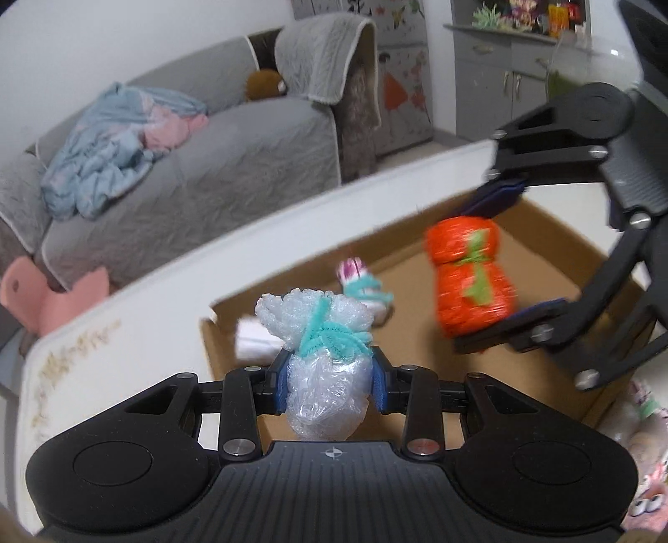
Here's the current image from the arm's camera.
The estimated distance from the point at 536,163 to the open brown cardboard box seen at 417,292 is 16 centimeters.
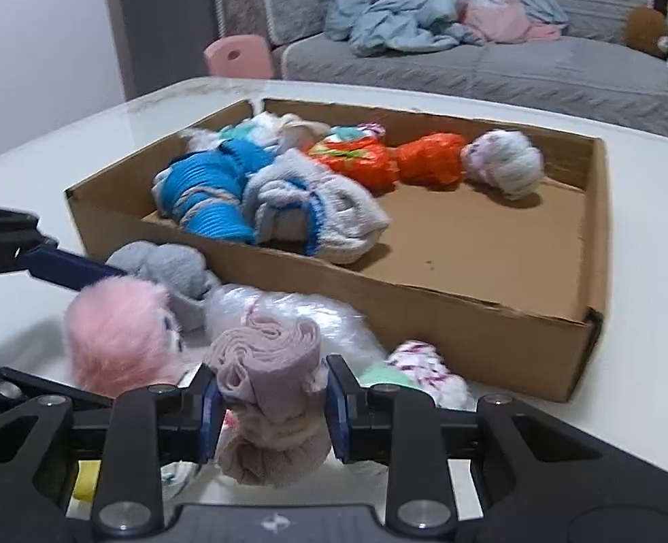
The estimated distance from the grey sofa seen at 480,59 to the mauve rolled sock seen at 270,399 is 125 centimeters.
